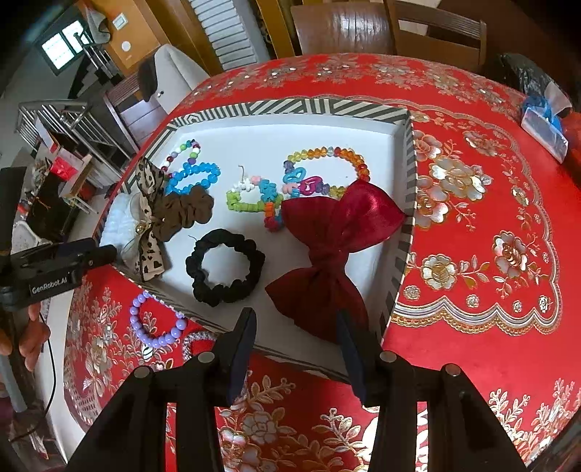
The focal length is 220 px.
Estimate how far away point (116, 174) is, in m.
1.569
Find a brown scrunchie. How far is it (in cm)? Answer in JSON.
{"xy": [176, 212], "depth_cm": 20.3}
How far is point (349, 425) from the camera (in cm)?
11.4
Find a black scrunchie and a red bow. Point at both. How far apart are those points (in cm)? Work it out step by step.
Black scrunchie: pixel (239, 291), depth ≈ 16.0 cm
Red bow: pixel (333, 228), depth ≈ 13.5 cm
Offset across the image ≈ 7.7 cm
Depth offset = 16.0 − 13.5 = 2.5 cm
Distance = √(offset across the image² + depth offset²) = √(7.7² + 2.5²) = 8.1 cm
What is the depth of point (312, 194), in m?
0.183
